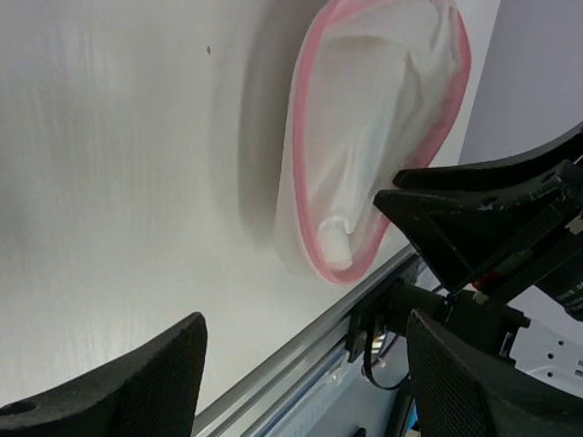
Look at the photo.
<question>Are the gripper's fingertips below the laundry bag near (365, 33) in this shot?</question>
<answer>Yes.</answer>
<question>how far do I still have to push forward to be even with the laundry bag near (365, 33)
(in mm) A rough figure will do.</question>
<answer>155 mm.</answer>
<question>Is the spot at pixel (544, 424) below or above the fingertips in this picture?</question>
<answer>Below.</answer>
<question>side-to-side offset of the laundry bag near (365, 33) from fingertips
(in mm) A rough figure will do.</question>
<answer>Right 31 mm.</answer>
